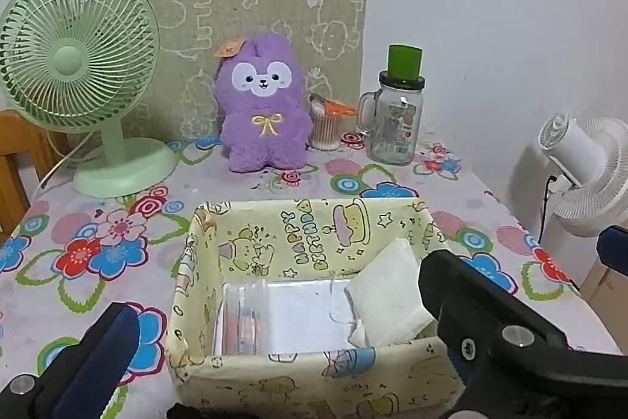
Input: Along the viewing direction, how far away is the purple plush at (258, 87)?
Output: ~535 mm
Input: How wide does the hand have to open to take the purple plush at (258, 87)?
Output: ~120 mm
